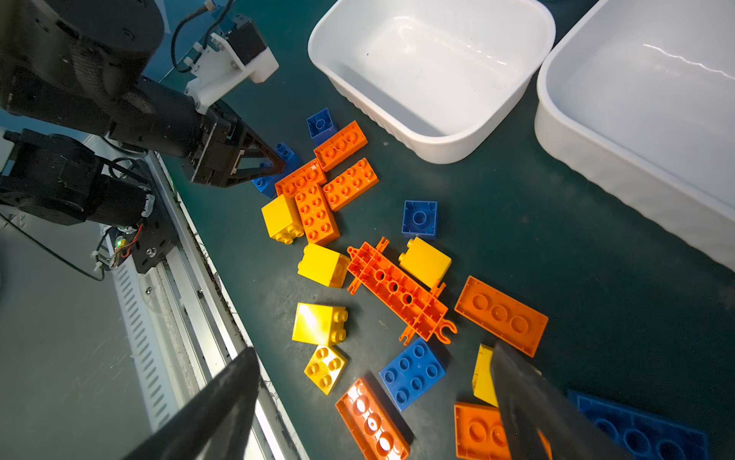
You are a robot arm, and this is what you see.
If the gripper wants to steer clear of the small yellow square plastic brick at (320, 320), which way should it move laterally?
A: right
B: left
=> A
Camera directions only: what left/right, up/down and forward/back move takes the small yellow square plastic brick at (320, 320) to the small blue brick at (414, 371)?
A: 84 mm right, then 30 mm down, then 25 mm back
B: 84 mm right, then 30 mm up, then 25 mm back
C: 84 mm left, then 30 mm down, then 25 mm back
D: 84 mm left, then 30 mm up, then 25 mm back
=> A
